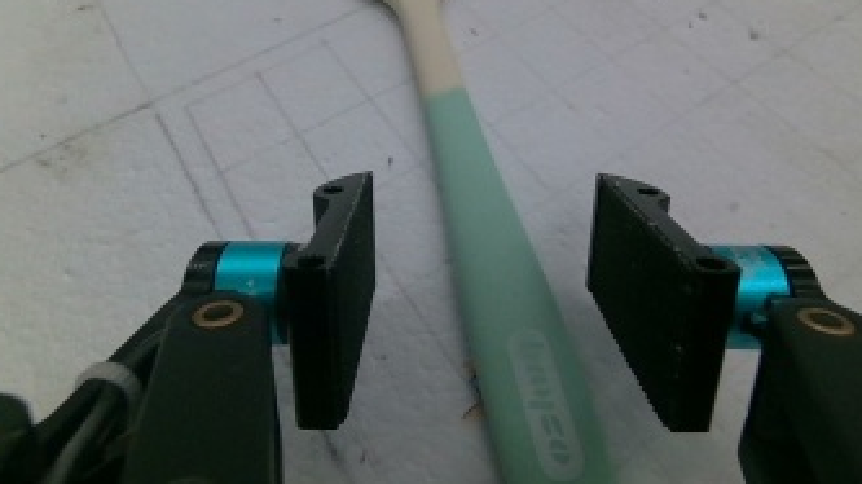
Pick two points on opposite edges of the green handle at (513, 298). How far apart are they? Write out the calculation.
True span ≈ 1.7 cm
Endpoints: (464, 312), (549, 288)
Span in the image = √((549 - 464)² + (312 - 288)²) = 88 px
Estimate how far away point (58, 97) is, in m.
0.144
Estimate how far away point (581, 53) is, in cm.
14.8
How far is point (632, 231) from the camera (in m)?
0.081
